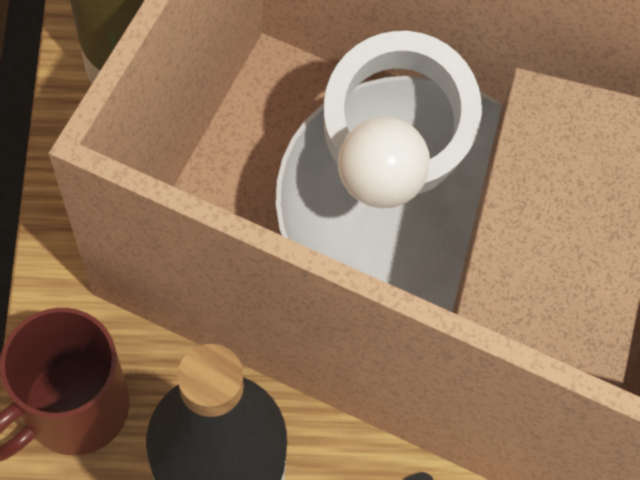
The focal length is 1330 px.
<question>Tell me if the box at pixel x=559, y=225 is beyond 200 centimeters from the camera. Write 1 for yes and 0 for no.</question>
<answer>0</answer>
<question>need distance the bottle at pixel x=216, y=424 to the box at pixel x=559, y=225
Use a full sentence.</question>
<answer>The straight-line distance between the bottle at pixel x=216, y=424 and the box at pixel x=559, y=225 is 26.9 centimeters.</answer>
<question>Please tell me the depth of the spot at pixel x=207, y=230 as seen from the camera. Use a full sentence.</question>
<answer>The estimated depth of the spot at pixel x=207, y=230 from the camera is 73.4 centimeters.</answer>
